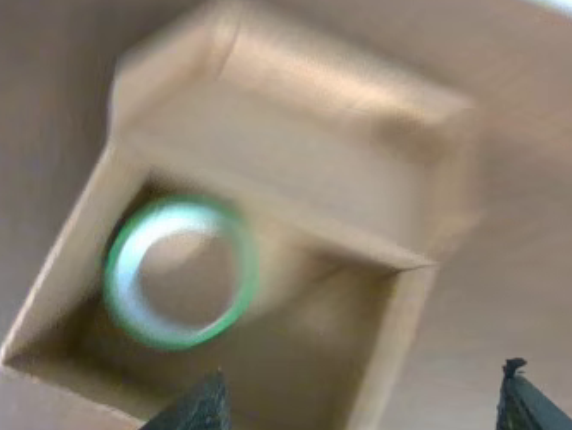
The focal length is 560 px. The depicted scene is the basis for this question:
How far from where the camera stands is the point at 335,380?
0.42m

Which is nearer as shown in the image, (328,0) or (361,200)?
(361,200)

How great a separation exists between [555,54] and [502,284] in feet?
0.71

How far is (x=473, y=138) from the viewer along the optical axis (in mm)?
456

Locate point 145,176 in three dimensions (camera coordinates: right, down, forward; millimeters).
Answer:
(-100, -28, 421)

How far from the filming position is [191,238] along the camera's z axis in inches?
17.31

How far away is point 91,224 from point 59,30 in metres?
0.20

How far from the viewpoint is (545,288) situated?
16.95 inches

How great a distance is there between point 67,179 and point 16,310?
101 mm

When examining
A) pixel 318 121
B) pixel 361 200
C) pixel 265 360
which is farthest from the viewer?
pixel 318 121

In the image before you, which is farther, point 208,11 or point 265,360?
point 208,11

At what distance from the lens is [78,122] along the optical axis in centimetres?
46.2

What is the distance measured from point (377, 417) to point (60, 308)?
0.759 ft

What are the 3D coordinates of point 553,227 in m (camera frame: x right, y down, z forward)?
(0.224, 0.011, 0.440)

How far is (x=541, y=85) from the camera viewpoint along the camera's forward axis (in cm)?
46.5

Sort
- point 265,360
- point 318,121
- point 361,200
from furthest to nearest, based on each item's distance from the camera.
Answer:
point 318,121, point 265,360, point 361,200

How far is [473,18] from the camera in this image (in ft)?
1.57

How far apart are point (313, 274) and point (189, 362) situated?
11.0 cm

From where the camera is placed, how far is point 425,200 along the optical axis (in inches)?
17.50

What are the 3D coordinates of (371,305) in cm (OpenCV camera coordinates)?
(6.8, 7.0, 43.2)

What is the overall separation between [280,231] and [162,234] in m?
0.09

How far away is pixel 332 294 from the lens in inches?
17.05

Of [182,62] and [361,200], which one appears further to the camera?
[182,62]
